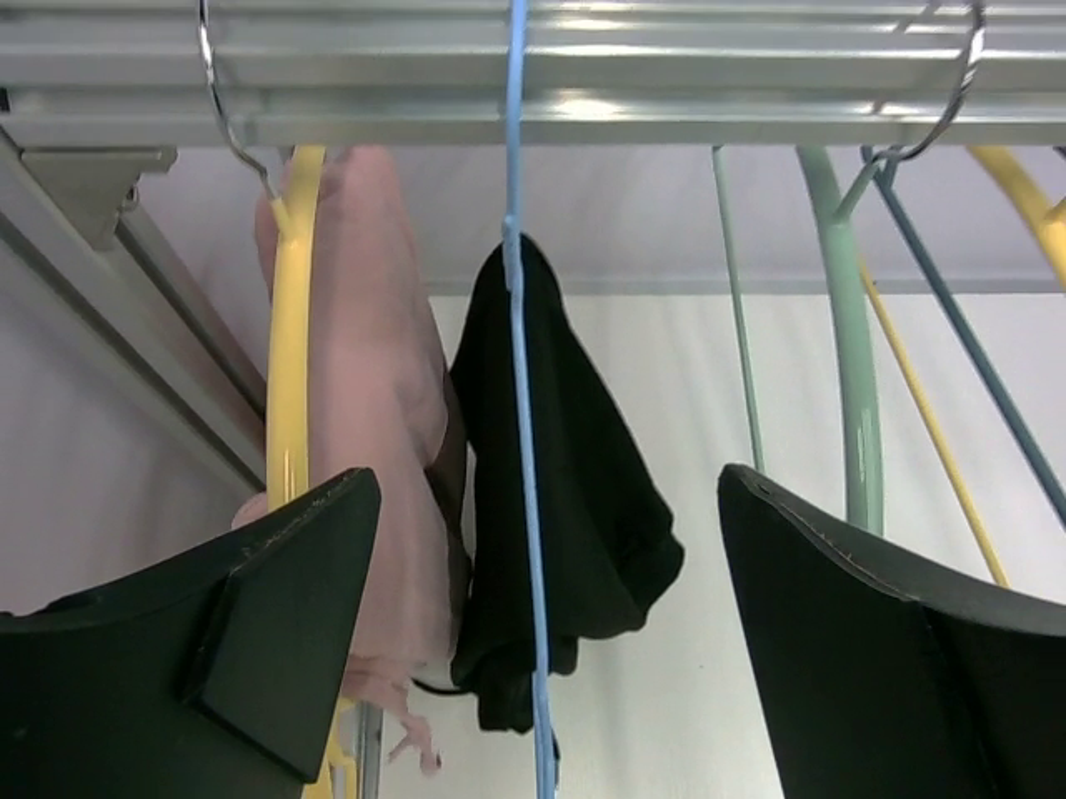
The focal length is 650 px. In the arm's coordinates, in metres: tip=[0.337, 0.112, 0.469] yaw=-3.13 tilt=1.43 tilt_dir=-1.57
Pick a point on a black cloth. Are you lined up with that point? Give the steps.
Black cloth: at (587, 575)
Where the gripper would land if lowered vertically: (536, 715)
Gap right in the picture ≈ 0.027 m
Gap up in the picture ≈ 0.048 m
Picture right, in the arm's axes = (cos(yaw), sin(yaw)) = (cos(-3.13), sin(-3.13)) = (-1.000, -0.012)
Picture up, in the arm's axes = (-sin(yaw), cos(yaw)) = (0.012, -1.000)
Move = gap right × picture right + gap up × picture up = 0.027 × (-1.000, -0.012) + 0.048 × (0.012, -1.000) = (-0.026, -0.048) m
Target = tip + move = (0.337, 0.112) + (-0.026, -0.048) = (0.311, 0.064) m
Distance to move = √((-0.026)² + (-0.048)²) = 0.055 m
Lined up (within 0.02 m)? 0.055 ≥ 0.02, so no
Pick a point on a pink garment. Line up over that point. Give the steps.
Pink garment: at (383, 408)
Where the gripper would land if lowered vertically: (536, 715)
Gap right in the picture ≈ -0.073 m
Gap up in the picture ≈ 0.093 m
Picture right, in the arm's axes = (cos(yaw), sin(yaw)) = (cos(-3.13), sin(-3.13)) = (-1.000, -0.012)
Picture up, in the arm's axes = (-sin(yaw), cos(yaw)) = (0.012, -1.000)
Move = gap right × picture right + gap up × picture up = -0.073 × (-1.000, -0.012) + 0.093 × (0.012, -1.000) = (0.074, -0.092) m
Target = tip + move = (0.337, 0.112) + (0.074, -0.092) = (0.411, 0.020) m
Distance to move = √(0.074² + (-0.092)²) = 0.118 m
Lined up before the move (within 0.02 m)? 0.118 ≥ 0.02, so no
